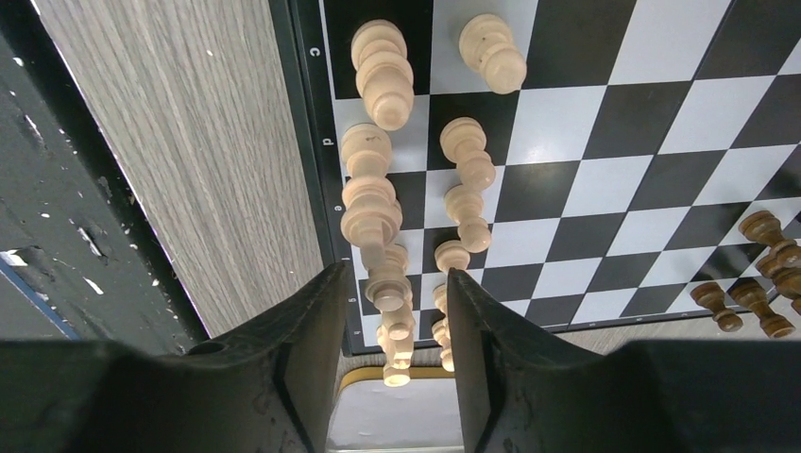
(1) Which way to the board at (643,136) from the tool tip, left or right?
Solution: From what I can see, right.
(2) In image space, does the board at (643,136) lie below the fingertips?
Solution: No.
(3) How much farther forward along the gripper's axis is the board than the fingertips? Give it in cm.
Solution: 4.8 cm or so.
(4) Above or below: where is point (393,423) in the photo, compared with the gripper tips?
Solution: In the photo, point (393,423) is below the gripper tips.
